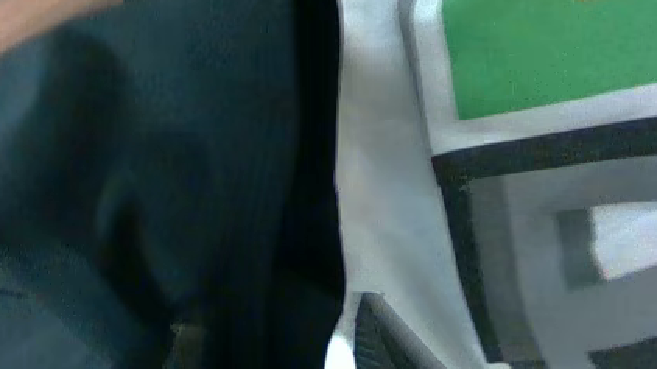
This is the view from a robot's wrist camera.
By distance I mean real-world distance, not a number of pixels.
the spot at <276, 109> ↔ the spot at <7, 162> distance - 8.9 centimetres.
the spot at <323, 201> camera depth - 11.9 centimetres.
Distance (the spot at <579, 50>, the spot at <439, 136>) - 2.8 centimetres.
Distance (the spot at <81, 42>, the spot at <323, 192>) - 8.9 centimetres.
